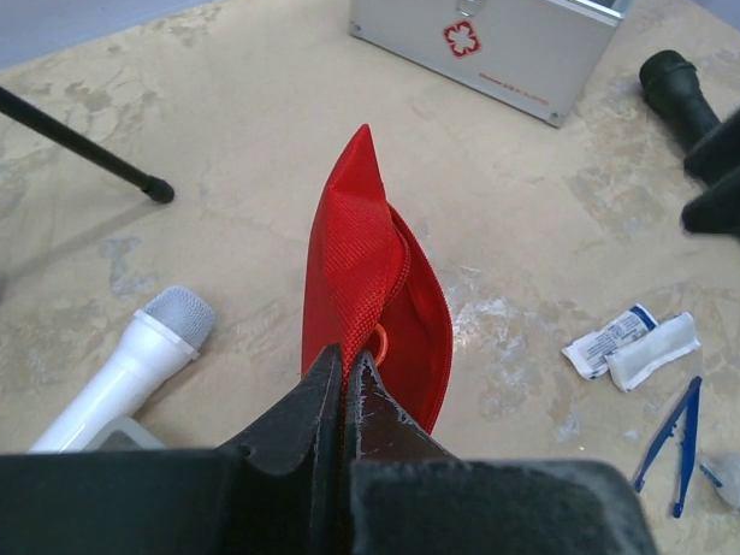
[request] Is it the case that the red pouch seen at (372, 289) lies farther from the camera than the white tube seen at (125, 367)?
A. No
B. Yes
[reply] A
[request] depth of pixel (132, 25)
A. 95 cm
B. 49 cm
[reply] B
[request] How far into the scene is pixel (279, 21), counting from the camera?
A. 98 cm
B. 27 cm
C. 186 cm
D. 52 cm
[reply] D
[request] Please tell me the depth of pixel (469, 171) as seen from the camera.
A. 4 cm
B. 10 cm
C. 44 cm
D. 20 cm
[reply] C
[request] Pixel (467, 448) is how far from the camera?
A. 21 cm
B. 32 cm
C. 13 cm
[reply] B
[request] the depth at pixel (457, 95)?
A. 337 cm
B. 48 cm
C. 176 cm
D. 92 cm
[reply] B
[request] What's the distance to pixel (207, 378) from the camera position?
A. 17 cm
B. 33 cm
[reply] B
